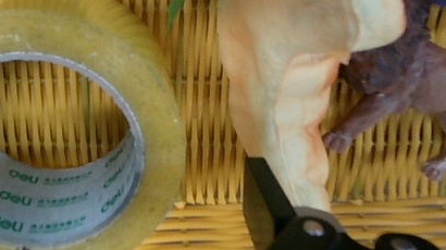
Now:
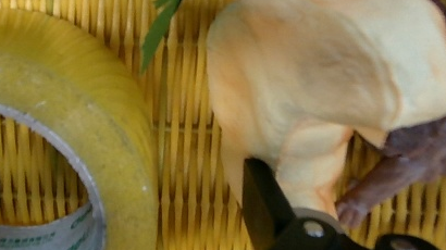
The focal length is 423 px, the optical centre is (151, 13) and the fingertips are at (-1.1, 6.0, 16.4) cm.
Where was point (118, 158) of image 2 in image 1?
[155, 97]
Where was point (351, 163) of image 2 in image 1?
[339, 107]
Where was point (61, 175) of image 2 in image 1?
[93, 125]
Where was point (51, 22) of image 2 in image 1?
out of view
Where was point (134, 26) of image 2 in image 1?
out of view
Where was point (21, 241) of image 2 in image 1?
[62, 180]
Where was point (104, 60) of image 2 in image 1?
[133, 22]
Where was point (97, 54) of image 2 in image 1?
[127, 18]
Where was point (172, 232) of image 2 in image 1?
[189, 169]
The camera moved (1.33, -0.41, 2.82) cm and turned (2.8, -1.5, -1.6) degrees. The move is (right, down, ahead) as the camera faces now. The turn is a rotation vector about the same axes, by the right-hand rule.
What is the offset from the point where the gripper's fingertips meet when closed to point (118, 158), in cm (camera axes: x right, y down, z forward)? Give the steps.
Match in image 1: (155, 97)
Lens distortion: small
Without the rotation = (155, 97) rotated by (-2.8, 1.5, 1.6) degrees = (164, 119)
Shift in x = 164 - 118 = 46 px
Pixels from centre = 164 - 151 = 13 px
Depth = (focal length × move right - pixels from centre × move ahead) / shift = (423 × 1.33 - 13 × 2.82) / 46 = (562.59 - 36.66) / 46 = 525.93 / 46 = 11.4 cm
Right of the camera = (x - centre x) × depth / focal length = (118 - 151) × 11.4 / 423 = -0.9 cm
Down from the camera = (y - centre y) × depth / focal length = (158 - 13) × 11.4 / 423 = 3.9 cm
Offset = (right, down, depth) - fingertips = (-0.9, 3.9, 11.4) - (-1.1, 6.0, 16.4) = (0.2, -2.1, -5.0) cm
Between the fingers? no
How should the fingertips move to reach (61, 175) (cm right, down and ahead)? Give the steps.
Match in image 1: (93, 125)
Lens distortion: small
Without the rotation = (93, 125) rotated by (-2.8, 1.5, 1.6) degrees = (100, 145)
Shift in x = 100 - 61 = 39 px
Pixels from centre = 100 - 151 = -51 px
Depth = (focal length × move right - pixels from centre × move ahead) / shift = (423 × 1.33 - (-51) × 2.82) / 39 = (562.59 - (-143.82)) / 39 = 706.41 / 39 = 18.1 cm
Right of the camera = (x - centre x) × depth / focal length = (61 - 151) × 18.1 / 423 = -3.9 cm
Down from the camera = (y - centre y) × depth / focal length = (175 - 13) × 18.1 / 423 = 6.9 cm
Offset = (right, down, depth) - fingertips = (-3.9, 6.9, 18.1) - (-1.1, 6.0, 16.4) = (-2.8, 0.9, 1.7) cm
Between the fingers? no
